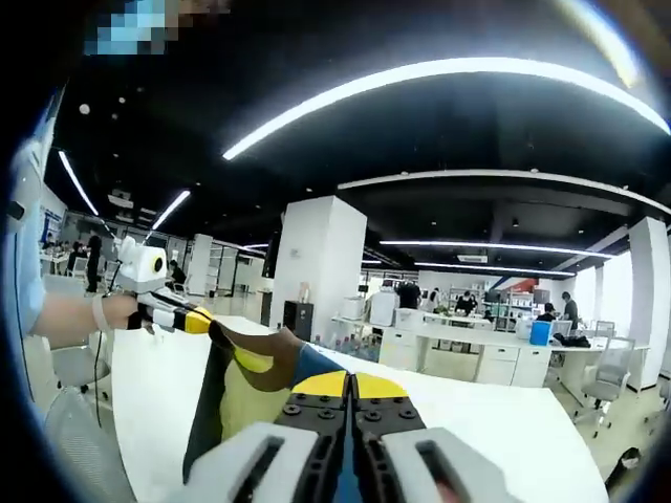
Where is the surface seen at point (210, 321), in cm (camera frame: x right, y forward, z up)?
(-19.5, 26.6, -7.5)

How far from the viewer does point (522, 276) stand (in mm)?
4890

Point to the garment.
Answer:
(246,403)

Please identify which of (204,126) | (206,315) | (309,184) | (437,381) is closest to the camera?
(206,315)

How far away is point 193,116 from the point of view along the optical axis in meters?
1.573

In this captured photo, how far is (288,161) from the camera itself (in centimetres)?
259.9

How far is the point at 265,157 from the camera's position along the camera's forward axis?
2.490m

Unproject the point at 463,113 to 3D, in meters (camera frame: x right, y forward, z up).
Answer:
(1.089, 1.471, 1.448)

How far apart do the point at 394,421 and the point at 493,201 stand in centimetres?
364.0

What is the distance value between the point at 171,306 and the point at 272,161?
287.7 cm

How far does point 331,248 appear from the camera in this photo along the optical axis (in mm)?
3176

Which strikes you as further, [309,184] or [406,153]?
[309,184]

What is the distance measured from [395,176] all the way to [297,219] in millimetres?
1689

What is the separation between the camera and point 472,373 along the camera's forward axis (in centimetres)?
281.1

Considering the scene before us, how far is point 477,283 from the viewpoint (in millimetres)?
5164

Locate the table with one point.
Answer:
[503, 430]

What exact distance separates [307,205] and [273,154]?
1.109 meters

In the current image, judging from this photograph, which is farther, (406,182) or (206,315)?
(406,182)

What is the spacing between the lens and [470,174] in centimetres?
217.3
